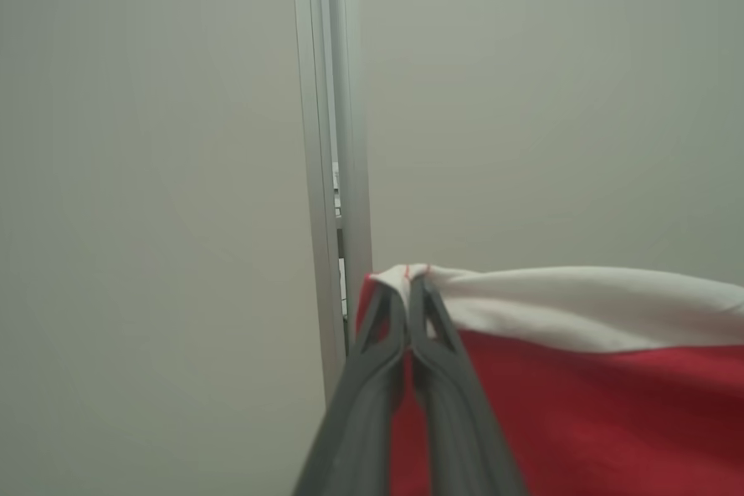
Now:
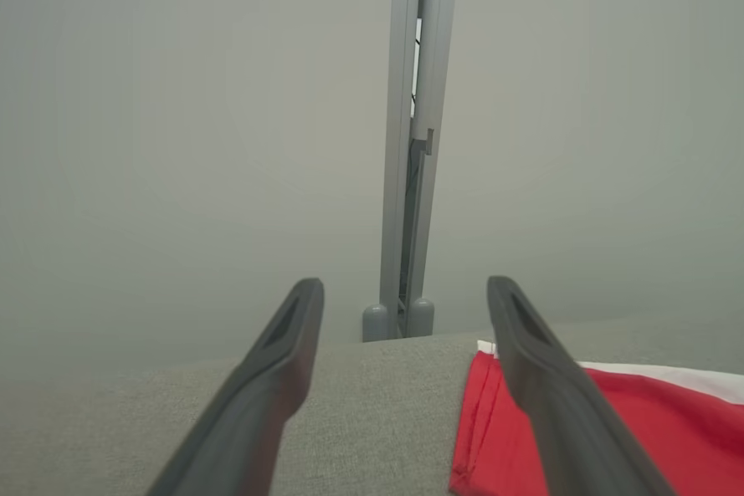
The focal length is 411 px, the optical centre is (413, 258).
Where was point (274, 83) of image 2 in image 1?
[190, 406]
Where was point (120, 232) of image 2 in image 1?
out of view
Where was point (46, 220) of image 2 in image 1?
out of view
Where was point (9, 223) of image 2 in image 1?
out of view
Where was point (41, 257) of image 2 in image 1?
out of view
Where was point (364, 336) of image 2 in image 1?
out of view
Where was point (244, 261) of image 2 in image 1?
out of view
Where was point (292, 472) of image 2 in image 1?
out of view
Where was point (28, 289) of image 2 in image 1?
out of view
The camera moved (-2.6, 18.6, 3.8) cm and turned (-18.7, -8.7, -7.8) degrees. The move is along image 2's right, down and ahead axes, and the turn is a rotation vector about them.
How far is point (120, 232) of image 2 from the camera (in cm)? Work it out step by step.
Same point in image 1: out of view, so can't triangulate
Estimated depth ≈ 51.2 cm
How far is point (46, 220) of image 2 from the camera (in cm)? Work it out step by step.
Same point in image 1: out of view, so can't triangulate
Estimated depth ≈ 48.4 cm
